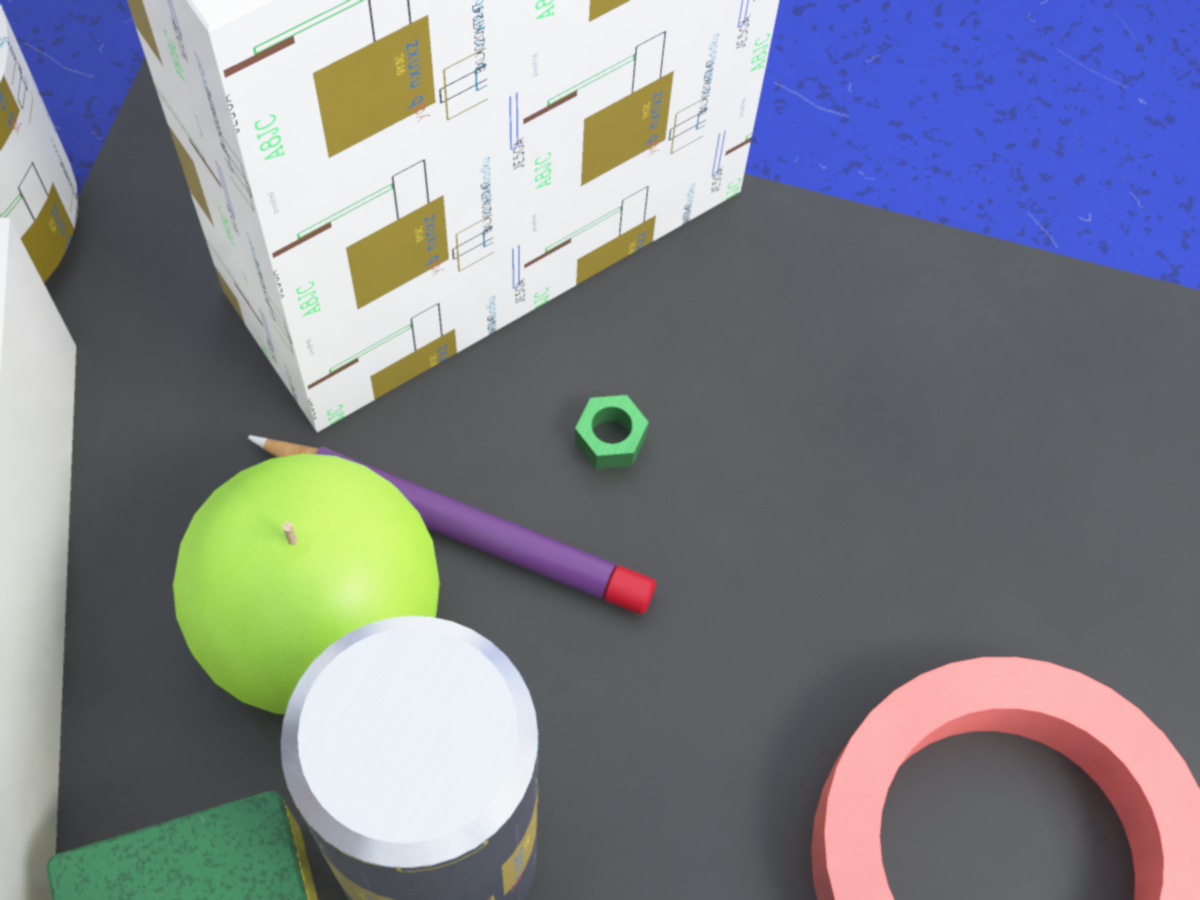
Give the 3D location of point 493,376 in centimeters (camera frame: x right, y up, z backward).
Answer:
(-3.3, 2.3, -53.7)

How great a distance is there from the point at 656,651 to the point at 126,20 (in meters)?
0.285

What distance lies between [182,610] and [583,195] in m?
0.165

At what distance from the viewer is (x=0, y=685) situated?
0.430 meters

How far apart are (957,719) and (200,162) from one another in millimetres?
253

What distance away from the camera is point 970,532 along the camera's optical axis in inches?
20.51

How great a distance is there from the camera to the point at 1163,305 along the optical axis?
556 millimetres

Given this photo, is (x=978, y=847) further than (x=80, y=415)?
No

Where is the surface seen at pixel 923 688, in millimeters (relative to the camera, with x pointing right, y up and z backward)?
(89, -66, -475)

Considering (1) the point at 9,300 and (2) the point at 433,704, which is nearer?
(2) the point at 433,704

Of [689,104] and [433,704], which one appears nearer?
[433,704]

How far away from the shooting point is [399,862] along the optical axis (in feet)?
1.134

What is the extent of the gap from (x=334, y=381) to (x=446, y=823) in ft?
0.629

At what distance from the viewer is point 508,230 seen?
49.3 cm

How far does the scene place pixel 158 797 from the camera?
1.573ft

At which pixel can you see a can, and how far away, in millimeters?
(416, 763), 351 millimeters

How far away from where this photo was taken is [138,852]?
0.433m

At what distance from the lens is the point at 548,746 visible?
48.9cm
